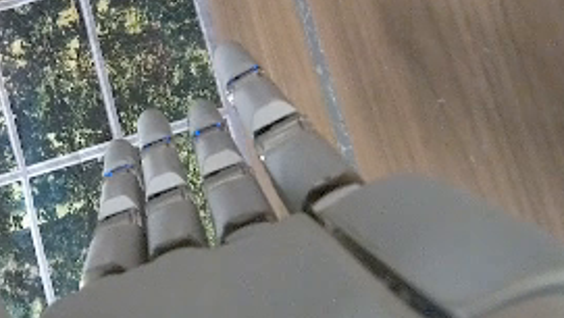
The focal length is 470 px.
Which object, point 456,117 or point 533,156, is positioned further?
point 456,117

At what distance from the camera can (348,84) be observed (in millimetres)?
274

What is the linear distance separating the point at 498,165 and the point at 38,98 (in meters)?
0.500

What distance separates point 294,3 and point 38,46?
37.4 centimetres

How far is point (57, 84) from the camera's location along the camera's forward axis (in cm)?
52.8

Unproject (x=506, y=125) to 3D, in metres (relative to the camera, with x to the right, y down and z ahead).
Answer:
(0.067, -0.010, 0.180)

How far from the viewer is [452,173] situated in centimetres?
21.2

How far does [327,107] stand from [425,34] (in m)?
0.107

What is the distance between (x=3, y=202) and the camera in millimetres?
515

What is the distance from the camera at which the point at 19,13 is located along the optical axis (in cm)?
51.9

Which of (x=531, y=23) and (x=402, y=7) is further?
(x=402, y=7)

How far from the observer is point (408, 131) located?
0.762ft

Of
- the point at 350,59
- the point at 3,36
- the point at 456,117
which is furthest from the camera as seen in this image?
the point at 3,36

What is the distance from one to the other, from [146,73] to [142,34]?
0.151 ft

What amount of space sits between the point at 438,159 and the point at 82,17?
18.36 inches

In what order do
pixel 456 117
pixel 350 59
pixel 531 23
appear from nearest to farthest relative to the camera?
pixel 531 23 < pixel 456 117 < pixel 350 59

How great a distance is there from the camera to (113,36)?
54.2cm

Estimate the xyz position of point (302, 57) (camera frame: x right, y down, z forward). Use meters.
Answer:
(0.010, -0.061, 0.322)

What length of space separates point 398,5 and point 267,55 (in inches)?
7.38

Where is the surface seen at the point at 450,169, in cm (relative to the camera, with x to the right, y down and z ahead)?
(6.0, 0.3, 21.3)

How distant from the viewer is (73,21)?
533mm

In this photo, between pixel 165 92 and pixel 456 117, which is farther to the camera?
pixel 165 92

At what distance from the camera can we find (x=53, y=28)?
0.527 m
